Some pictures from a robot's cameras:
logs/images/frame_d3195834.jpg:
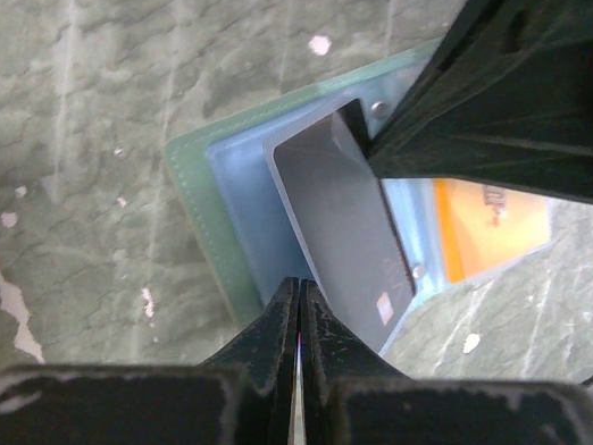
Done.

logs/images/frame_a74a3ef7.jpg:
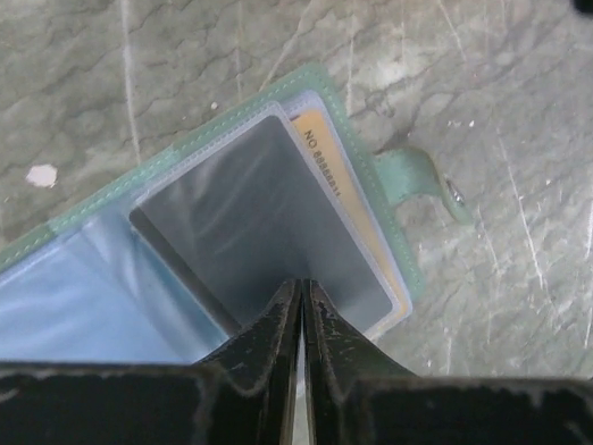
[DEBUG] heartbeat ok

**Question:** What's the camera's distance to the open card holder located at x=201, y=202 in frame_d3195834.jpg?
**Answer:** Its depth is about 0.149 meters.

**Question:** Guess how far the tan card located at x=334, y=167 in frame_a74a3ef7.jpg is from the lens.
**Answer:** The camera is 0.161 meters from the tan card located at x=334, y=167 in frame_a74a3ef7.jpg.

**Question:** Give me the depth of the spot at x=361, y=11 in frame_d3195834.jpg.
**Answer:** Roughly 0.157 meters.

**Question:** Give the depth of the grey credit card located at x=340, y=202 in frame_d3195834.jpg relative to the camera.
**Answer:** It's 0.154 meters away.

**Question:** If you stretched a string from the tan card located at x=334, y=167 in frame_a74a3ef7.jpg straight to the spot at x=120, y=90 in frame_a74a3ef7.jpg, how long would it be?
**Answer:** Looks like 0.074 meters.

